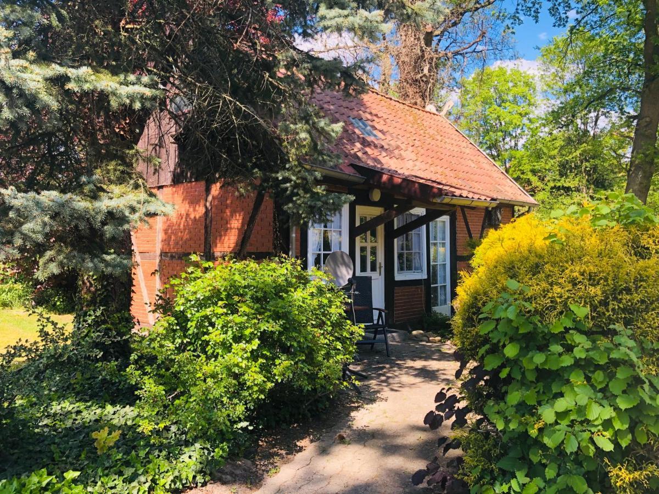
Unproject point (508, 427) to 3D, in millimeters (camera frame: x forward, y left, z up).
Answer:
(2381, -891, -896)

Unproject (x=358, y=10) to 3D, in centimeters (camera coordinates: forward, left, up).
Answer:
(474, -29, 234)

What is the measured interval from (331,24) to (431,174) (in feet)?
17.9

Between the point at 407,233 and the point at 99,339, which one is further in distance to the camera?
the point at 407,233

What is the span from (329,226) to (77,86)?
4585 mm

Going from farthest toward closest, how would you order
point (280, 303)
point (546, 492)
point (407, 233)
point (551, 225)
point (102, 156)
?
point (407, 233), point (102, 156), point (280, 303), point (551, 225), point (546, 492)

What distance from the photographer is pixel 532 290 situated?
2.52 m

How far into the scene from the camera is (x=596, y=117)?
866 inches

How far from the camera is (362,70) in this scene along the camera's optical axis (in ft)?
17.0

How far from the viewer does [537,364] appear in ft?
7.59

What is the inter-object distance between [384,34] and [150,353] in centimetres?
394

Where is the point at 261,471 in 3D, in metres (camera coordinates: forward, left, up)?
(3.61, 0.52, -1.69)

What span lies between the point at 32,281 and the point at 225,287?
8.15 feet

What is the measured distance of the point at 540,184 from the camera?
23.8 metres

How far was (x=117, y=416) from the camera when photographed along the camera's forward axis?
3691 millimetres

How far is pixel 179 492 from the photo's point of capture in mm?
3234

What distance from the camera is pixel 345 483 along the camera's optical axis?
342cm

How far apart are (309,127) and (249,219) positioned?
7.45ft

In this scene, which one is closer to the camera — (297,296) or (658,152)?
(297,296)

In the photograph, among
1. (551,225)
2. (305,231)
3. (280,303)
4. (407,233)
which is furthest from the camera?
(407,233)

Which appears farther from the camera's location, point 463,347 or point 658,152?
point 658,152

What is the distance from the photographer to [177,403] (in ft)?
11.8

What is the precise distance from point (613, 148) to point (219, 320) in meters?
22.1
